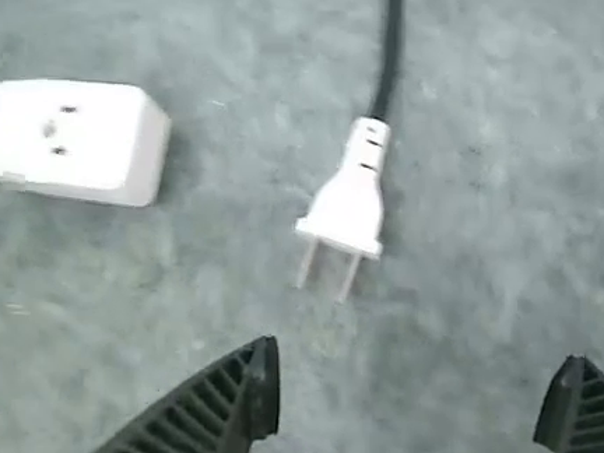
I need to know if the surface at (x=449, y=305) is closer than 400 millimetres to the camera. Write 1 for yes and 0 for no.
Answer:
1
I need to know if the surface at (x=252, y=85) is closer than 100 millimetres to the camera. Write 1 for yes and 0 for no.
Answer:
0
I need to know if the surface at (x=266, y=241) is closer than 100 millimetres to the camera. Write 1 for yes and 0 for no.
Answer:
0
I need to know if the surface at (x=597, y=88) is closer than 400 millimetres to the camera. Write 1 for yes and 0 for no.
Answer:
1
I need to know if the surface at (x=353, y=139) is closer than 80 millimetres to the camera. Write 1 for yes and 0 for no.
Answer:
0
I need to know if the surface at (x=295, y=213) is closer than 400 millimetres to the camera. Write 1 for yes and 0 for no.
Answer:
1
